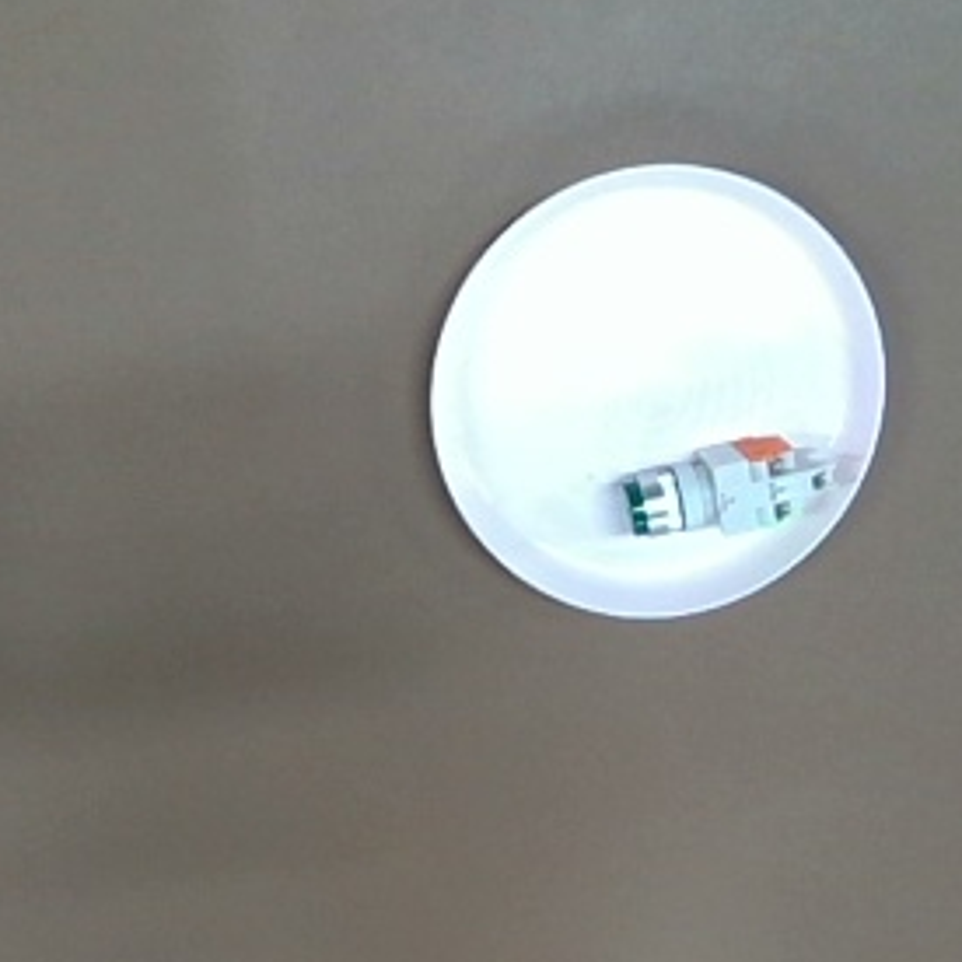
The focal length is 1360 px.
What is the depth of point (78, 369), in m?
0.561
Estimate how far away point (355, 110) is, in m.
0.532
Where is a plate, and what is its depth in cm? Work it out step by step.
Location: (666, 313)
Opposite edges: (432, 391), (883, 391)
Size in the image = 883 - 432 = 451 px
Physical size ≈ 18.6 cm
Distance from the camera = focal length · physical size / size in the image = 1360 · 18.6 / 451 = 56.1 cm
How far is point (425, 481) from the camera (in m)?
0.576
